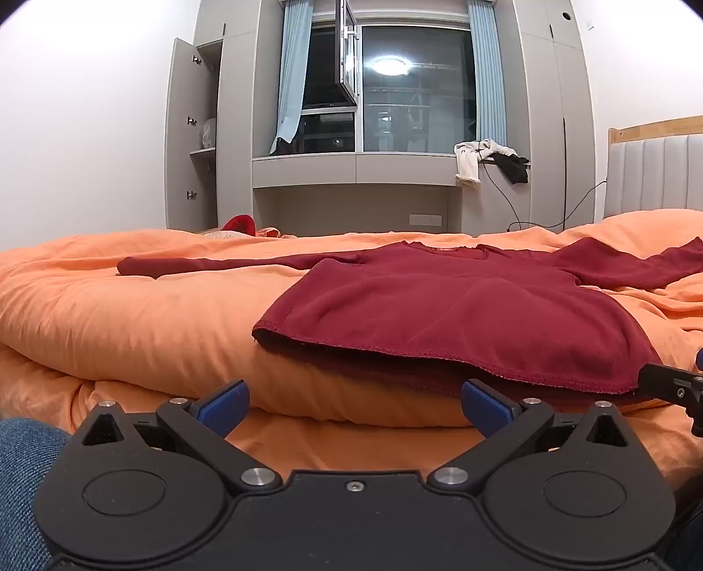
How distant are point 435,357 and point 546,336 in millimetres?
118

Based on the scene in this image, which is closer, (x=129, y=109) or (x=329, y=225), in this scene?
(x=129, y=109)

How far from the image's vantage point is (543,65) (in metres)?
1.537

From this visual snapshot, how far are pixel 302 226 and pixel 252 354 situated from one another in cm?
244.5

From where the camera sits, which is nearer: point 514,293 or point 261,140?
point 514,293

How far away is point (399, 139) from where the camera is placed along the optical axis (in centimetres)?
260.8

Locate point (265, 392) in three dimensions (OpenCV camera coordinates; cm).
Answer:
(-7.5, 7.4, 26.0)

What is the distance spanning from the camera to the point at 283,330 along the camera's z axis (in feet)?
0.832

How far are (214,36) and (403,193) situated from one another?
1986 mm

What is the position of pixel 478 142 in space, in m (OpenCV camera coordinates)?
(0.842, -1.101, 1.956)

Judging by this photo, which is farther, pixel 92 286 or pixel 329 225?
pixel 329 225

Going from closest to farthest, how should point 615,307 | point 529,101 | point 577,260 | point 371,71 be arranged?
1. point 615,307
2. point 577,260
3. point 529,101
4. point 371,71

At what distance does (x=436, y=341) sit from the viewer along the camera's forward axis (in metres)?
0.246

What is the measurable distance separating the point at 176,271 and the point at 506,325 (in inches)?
18.97

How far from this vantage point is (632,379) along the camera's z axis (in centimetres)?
21.8

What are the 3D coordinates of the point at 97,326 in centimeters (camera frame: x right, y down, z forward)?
(-28.0, 2.5, 27.5)

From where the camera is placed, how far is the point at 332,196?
98.33 inches

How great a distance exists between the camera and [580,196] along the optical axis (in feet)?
5.824

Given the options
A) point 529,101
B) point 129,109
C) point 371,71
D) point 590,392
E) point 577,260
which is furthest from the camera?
point 371,71

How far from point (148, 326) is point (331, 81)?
2797mm

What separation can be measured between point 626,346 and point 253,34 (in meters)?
2.617

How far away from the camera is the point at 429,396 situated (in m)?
0.244

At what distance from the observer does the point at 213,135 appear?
2042 mm
